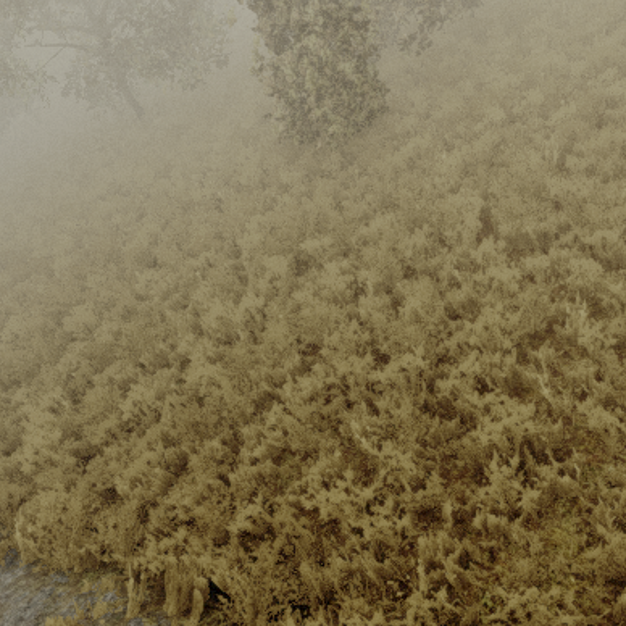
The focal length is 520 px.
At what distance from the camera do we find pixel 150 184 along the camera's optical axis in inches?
597

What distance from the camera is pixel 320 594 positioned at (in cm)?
426

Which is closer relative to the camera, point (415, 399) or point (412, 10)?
point (415, 399)

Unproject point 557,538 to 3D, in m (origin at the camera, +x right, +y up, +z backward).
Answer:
(1.96, -1.81, -4.10)

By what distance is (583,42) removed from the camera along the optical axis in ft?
36.9

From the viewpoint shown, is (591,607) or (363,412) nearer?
(591,607)

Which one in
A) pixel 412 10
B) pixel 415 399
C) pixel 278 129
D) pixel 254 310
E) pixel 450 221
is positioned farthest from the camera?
pixel 412 10

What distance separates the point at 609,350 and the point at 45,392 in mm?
7997

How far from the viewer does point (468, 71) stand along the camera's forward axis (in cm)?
1186

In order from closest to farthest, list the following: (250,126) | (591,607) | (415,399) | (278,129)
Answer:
(591,607), (415,399), (278,129), (250,126)

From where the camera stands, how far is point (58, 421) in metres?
7.45

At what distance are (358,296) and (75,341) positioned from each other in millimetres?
6400

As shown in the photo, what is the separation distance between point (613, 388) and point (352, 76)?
7.15m

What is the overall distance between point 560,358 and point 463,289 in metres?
1.37

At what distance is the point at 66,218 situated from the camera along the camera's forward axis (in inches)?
628

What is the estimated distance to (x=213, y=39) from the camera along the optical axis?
64.6 feet

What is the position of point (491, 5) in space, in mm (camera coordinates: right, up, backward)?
(4896, 8436, -14749)

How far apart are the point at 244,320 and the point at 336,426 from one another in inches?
101

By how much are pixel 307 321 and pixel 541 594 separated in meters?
4.06

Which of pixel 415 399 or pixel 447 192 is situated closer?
pixel 415 399

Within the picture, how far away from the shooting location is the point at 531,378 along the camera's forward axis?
516cm

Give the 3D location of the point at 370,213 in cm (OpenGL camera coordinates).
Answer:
(98, 170, -903)

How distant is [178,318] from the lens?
8455mm
